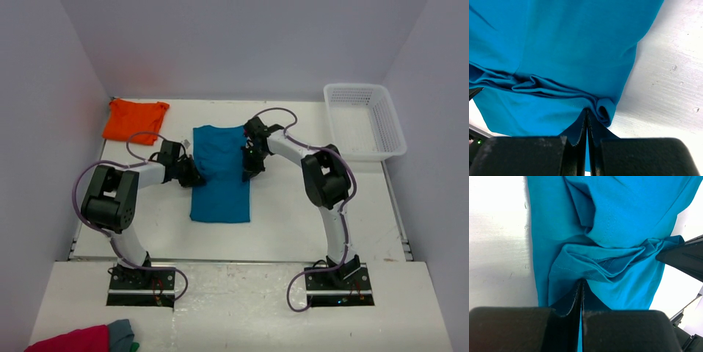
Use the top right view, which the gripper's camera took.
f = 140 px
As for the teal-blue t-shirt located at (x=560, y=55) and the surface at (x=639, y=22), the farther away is the teal-blue t-shirt located at (x=560, y=55).
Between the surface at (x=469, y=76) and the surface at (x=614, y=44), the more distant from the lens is the surface at (x=469, y=76).
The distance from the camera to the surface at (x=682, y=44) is 3.2 in.
